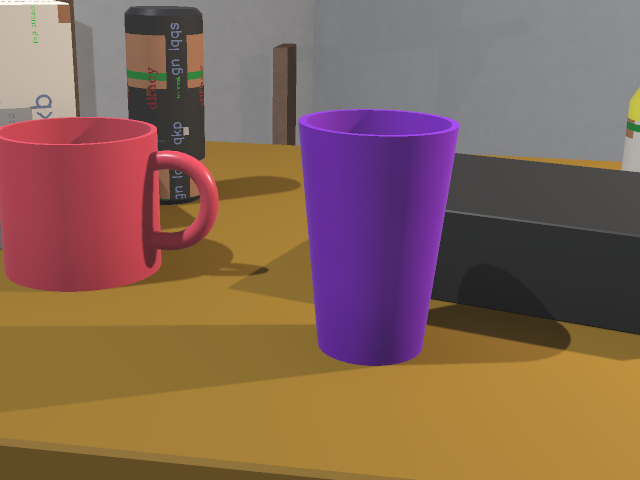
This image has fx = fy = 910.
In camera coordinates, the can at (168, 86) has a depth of 61.1 cm.
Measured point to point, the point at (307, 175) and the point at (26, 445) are 15.1 cm apart.
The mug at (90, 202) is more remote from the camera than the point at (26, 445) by 13.5 cm.
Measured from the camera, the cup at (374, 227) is 36.5 cm away.
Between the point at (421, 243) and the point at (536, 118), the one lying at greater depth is the point at (536, 118).
